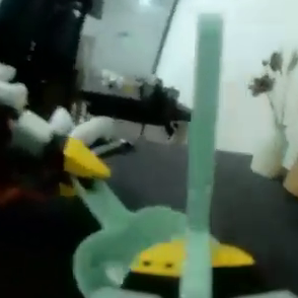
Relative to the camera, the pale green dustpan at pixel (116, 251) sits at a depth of 16.6 centimetres.
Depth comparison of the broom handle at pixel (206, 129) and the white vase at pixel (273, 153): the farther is the white vase.
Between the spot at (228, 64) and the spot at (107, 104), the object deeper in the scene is the spot at (107, 104).
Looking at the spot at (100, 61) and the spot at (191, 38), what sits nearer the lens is the spot at (191, 38).
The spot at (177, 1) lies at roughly 196.1 centimetres from the camera.
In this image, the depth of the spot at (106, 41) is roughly 208.6 centimetres.
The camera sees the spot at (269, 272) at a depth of 18.1 centimetres.
